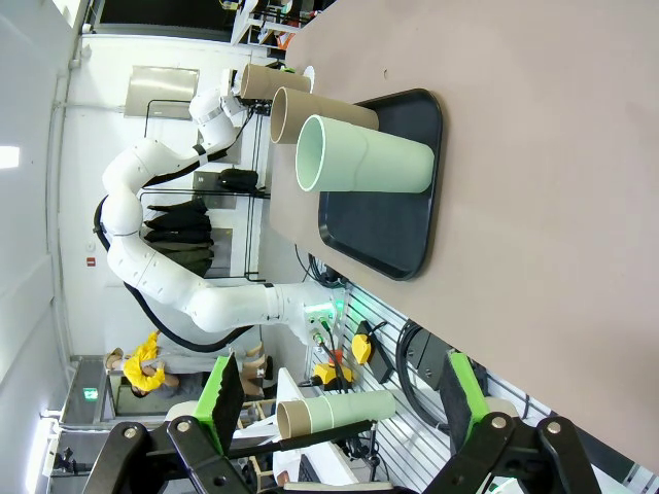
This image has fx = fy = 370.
In terms of distance to the camera, between the point at (101, 76) and the point at (310, 107) the larger belongs to the point at (101, 76).
Of the point at (56, 178) and the point at (15, 316), the one sitting further away is the point at (56, 178).
The nearer to the camera, of the point at (41, 220) and the point at (96, 329), is the point at (41, 220).
